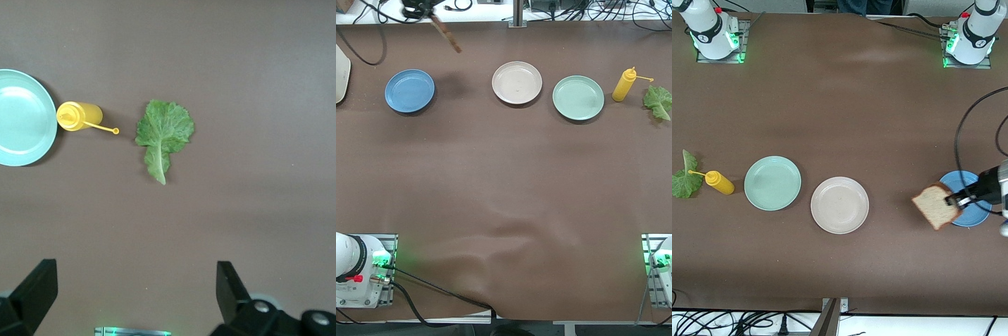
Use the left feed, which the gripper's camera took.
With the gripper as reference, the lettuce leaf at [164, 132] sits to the right.
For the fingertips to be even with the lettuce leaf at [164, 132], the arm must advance 416 millimetres.
